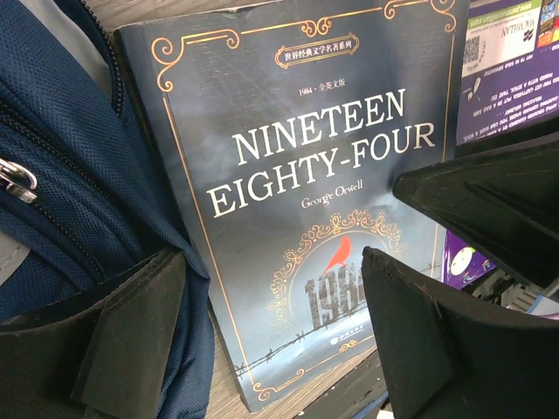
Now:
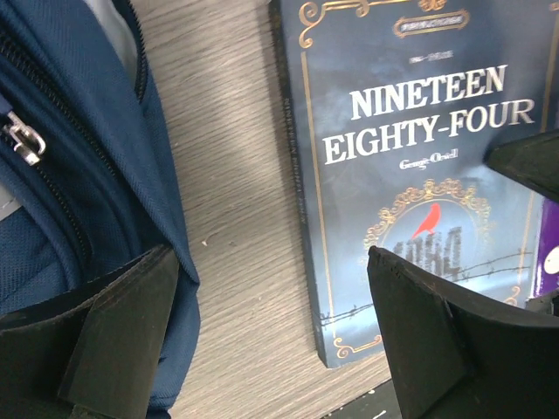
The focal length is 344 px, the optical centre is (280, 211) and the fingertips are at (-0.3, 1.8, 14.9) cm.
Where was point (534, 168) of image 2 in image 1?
[438, 201]
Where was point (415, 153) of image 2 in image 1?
[316, 189]
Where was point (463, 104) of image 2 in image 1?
[363, 133]
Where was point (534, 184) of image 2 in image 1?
[439, 217]
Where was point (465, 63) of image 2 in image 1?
[361, 90]
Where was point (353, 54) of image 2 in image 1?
[229, 93]
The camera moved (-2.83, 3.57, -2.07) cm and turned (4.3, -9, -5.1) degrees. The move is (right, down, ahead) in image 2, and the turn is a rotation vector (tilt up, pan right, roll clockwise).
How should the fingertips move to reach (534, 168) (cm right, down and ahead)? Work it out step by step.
Same point in image 1: (438, 201)
Lens distortion: small
Without the rotation = (438, 201) rotated by (-4.3, 9, 5.1) degrees = (509, 245)
Disparity in y = 245 - 168 = 77 px
Pixels from centre = 245 - 211 = 34 px
Depth = (focal length * move down - pixels from centre * move ahead) / disparity = (344 * 3.57 - 34 * (-2.07)) / 77 = (1228.08 - (-70.38)) / 77 = 1298.46 / 77 = 16.9 cm
Right of the camera ≈ 12.7 cm
Down from the camera ≈ -2.1 cm
From the fingertips = (right, down, depth) - fingertips = (12.7, -2.1, 16.9) - (-0.3, 1.8, 14.9) = (13.0, -3.9, 2.0) cm
Between the fingers? no
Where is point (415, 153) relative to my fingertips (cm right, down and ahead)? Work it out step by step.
Same point in image 1: (316, 189)
Lens distortion: small
Without the rotation = (316, 189) rotated by (-4.3, 9, 5.1) degrees = (373, 220)
Disparity in y = 220 - 153 = 67 px
Pixels from centre = 220 - 211 = 9 px
Depth = (focal length * move down - pixels from centre * move ahead) / disparity = (344 * 3.57 - 9 * (-2.07)) / 67 = (1228.08 - (-18.63)) / 67 = 1246.71 / 67 = 18.6 cm
Right of the camera = (x - centre x) * depth / focal length = (415 - 280) * 18.6 / 344 = 7.3 cm
Down from the camera = (y - centre y) * depth / focal length = (153 - 211) * 18.6 / 344 = -3.1 cm
From the fingertips = (right, down, depth) - fingertips = (7.3, -3.1, 18.6) - (-0.3, 1.8, 14.9) = (7.6, -4.9, 3.7) cm
Between the fingers? no
